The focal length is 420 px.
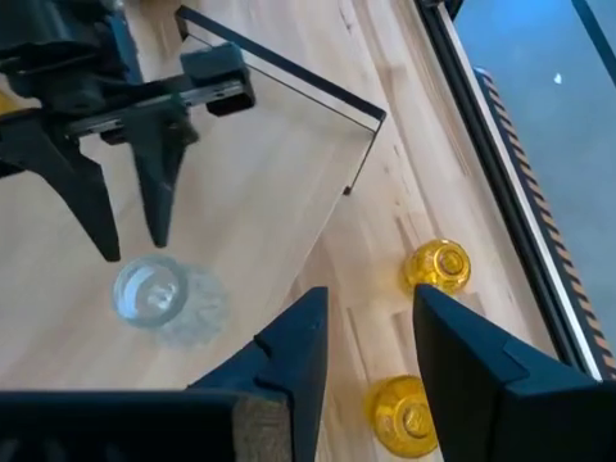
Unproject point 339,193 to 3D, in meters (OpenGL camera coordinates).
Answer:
(0.028, 0.033, -0.361)

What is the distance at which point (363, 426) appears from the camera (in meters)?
0.446

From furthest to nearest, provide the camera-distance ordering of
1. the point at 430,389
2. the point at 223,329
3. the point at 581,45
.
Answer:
1. the point at 581,45
2. the point at 223,329
3. the point at 430,389

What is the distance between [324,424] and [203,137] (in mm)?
316

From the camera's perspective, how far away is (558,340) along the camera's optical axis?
0.480 meters

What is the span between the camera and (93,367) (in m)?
0.310

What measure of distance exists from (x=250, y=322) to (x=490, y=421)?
277 millimetres

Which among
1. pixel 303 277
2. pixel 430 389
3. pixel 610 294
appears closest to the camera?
pixel 430 389

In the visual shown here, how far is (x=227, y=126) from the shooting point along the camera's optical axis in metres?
0.371

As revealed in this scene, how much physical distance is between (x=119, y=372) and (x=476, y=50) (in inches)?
70.51

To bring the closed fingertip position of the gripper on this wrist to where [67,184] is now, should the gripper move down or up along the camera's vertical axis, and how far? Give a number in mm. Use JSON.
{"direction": "up", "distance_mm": 44}

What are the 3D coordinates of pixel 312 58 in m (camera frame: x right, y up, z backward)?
(0.007, 0.236, -0.570)

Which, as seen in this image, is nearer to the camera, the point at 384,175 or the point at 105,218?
the point at 105,218

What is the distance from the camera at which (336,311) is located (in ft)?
1.570

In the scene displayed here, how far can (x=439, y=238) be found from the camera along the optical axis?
512 millimetres

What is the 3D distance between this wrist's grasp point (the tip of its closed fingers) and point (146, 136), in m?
0.178

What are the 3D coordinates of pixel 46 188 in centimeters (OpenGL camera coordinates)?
(-29.8, 4.9, -49.2)

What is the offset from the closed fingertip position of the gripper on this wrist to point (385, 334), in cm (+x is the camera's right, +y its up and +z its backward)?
(7.3, -10.0, -36.7)

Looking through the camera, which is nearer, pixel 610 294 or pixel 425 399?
pixel 425 399

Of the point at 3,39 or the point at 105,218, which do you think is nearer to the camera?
the point at 3,39

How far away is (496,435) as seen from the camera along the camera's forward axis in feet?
0.200

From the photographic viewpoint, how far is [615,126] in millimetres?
1602

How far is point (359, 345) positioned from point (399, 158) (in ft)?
0.796

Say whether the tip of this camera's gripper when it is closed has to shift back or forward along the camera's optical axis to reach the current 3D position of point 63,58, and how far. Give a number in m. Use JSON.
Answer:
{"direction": "forward", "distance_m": 0.107}

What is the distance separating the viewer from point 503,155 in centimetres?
53.7

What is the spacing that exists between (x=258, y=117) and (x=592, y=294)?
1497 mm

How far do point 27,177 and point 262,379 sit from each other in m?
0.542
